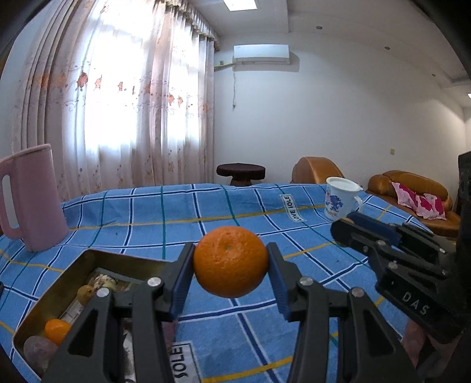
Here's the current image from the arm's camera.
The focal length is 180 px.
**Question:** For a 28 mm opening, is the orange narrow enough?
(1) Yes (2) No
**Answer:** (2) No

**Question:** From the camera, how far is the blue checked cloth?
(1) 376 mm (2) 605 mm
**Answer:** (1) 376 mm

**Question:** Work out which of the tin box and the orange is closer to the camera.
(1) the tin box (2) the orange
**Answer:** (2) the orange

